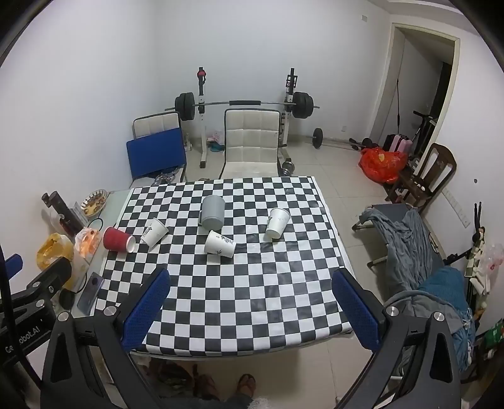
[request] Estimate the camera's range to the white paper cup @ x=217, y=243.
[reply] ~58.5 cm
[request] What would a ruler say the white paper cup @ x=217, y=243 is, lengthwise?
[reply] ~9.1 cm
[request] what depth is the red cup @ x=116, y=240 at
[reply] ~55.6 cm
